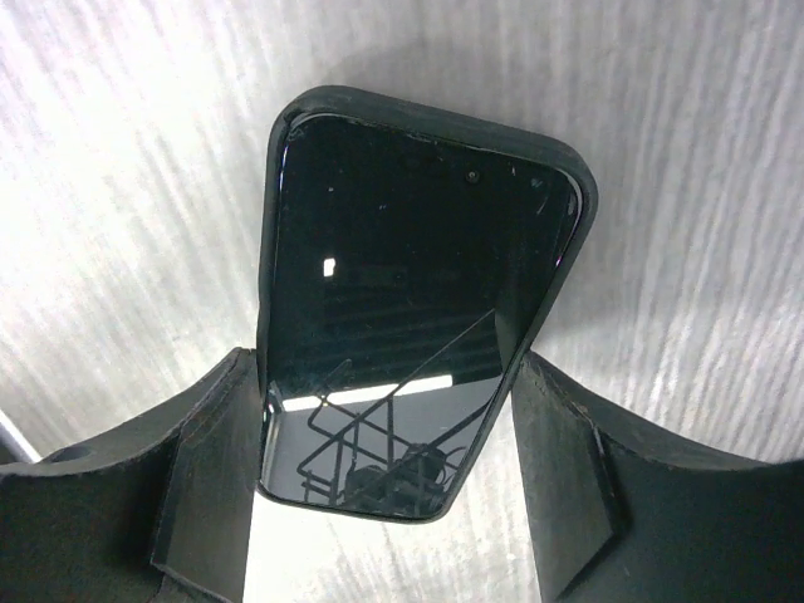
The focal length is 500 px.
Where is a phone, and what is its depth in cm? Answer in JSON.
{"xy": [425, 229], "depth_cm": 11.3}
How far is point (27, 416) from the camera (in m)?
0.21
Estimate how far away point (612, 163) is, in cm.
11.9
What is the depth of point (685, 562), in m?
0.06
